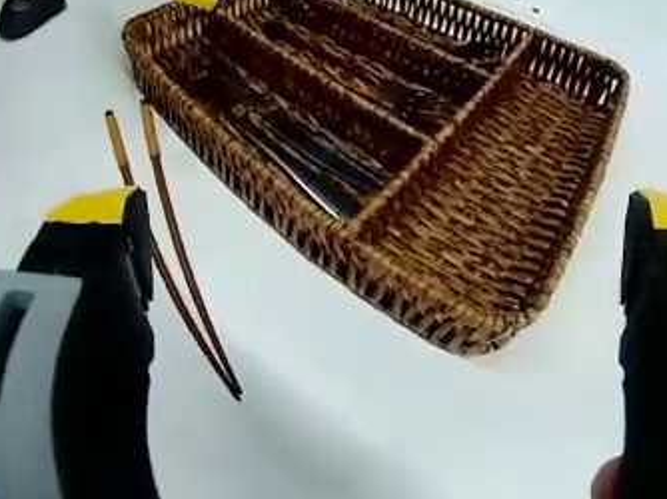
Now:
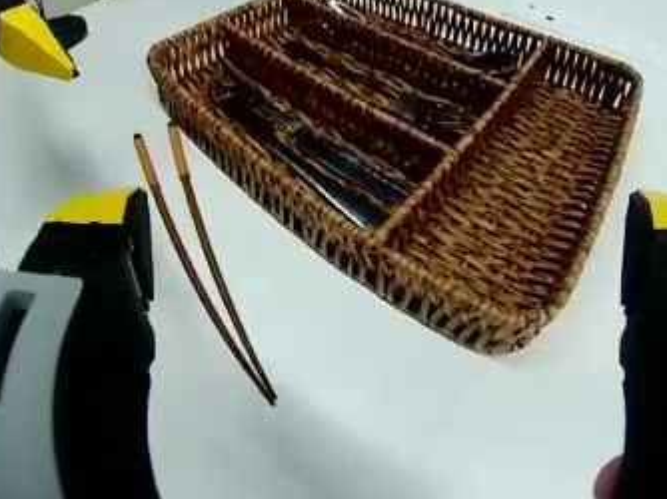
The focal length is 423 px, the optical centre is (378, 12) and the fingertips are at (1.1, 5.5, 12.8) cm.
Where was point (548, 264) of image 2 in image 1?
[527, 264]
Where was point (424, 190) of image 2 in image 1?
[401, 181]
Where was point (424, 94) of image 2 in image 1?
[405, 81]
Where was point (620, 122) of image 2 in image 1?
[604, 120]
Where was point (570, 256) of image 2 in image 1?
[551, 256]
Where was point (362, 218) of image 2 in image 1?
[335, 208]
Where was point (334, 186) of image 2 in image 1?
[308, 173]
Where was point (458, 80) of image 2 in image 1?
[440, 69]
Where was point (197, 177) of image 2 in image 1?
[167, 158]
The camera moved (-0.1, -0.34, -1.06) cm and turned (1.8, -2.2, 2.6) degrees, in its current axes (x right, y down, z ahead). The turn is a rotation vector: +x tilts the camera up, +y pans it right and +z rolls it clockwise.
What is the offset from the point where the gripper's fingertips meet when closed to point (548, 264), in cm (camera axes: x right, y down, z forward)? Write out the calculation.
Same point in image 1: (527, 264)
Lens distortion: too large to triangulate
Estimated depth: about 20.9 cm
Right of the camera: about 10.3 cm
Down from the camera: about 15.4 cm
Offset = (right, down, depth) - fingertips = (10.3, 15.4, 20.9) - (1.1, 5.5, 12.8) = (9.2, 9.9, 8.1) cm
Is that point where the fingertips would close? no
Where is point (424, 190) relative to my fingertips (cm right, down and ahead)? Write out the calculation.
Same point in image 1: (401, 181)
Lens distortion: small
With the camera's turn undone = (401, 181) rotated by (-1.8, 2.2, -2.6) degrees = (426, 196)
Shift in y = 196 - 190 = 6 px, too small to triangulate
Estimated depth: about 21.6 cm
Right of the camera: about 2.5 cm
Down from the camera: about 9.8 cm
Offset = (right, down, depth) - fingertips = (2.5, 9.8, 21.6) - (1.1, 5.5, 12.8) = (1.4, 4.3, 8.8) cm
Is that point where the fingertips would close? no
